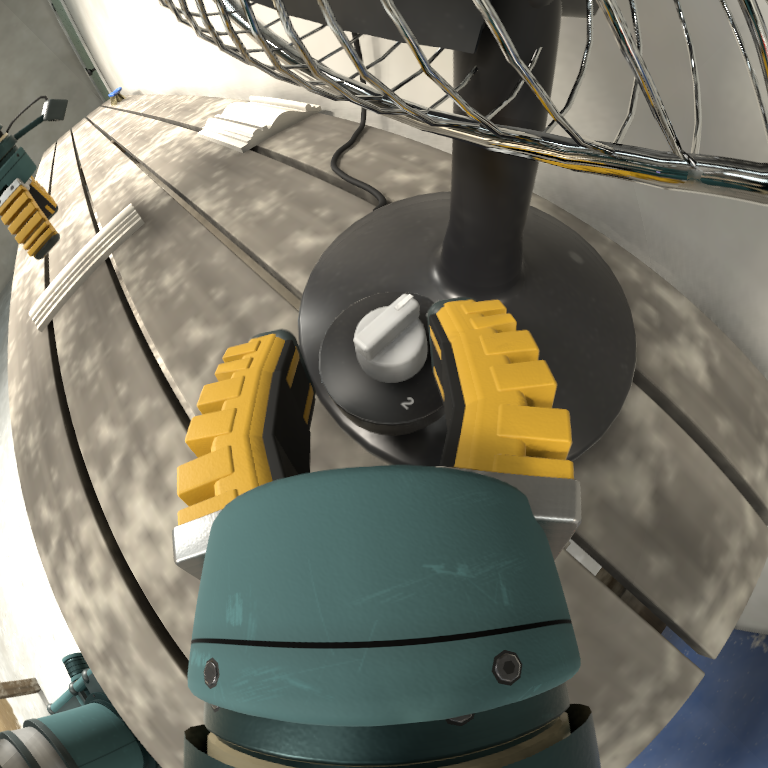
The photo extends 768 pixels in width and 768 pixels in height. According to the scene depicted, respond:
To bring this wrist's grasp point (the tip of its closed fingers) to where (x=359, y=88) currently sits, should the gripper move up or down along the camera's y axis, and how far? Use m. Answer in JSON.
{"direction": "up", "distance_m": 0.084}

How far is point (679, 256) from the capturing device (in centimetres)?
19.5

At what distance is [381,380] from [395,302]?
0.114 ft

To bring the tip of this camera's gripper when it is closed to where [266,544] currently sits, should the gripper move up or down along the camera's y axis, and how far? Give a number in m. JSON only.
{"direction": "down", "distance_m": 0.026}

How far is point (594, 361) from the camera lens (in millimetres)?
161

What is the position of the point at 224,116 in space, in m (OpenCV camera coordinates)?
(-0.230, -0.386, 0.367)

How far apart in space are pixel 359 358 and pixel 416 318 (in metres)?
0.029

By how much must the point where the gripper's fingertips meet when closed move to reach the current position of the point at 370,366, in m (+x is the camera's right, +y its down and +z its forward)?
(0.000, -0.002, 0.027)

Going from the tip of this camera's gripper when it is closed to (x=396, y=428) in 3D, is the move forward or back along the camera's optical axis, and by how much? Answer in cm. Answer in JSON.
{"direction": "forward", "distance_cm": 3.3}

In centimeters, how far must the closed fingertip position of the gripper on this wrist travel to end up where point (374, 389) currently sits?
3.6

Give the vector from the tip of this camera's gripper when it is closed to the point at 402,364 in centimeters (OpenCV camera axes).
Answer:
(1.3, -0.3, 2.3)

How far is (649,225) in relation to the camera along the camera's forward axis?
201 millimetres

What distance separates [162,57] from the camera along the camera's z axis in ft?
1.642

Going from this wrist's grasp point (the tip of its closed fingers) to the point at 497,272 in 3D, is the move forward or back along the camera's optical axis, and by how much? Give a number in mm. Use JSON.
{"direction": "forward", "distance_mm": 29}

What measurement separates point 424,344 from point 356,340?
3.0cm

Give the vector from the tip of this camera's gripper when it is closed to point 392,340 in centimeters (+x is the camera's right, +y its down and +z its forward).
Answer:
(0.9, -1.2, 2.3)

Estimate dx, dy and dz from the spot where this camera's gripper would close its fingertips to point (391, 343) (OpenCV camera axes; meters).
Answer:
(0.009, -0.012, 0.026)

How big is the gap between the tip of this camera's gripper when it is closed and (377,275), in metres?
0.089

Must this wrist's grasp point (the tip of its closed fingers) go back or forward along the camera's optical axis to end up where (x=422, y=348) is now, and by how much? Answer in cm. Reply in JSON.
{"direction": "forward", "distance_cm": 2.6}

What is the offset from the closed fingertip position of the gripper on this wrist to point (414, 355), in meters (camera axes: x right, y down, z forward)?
(0.018, -0.006, 0.023)
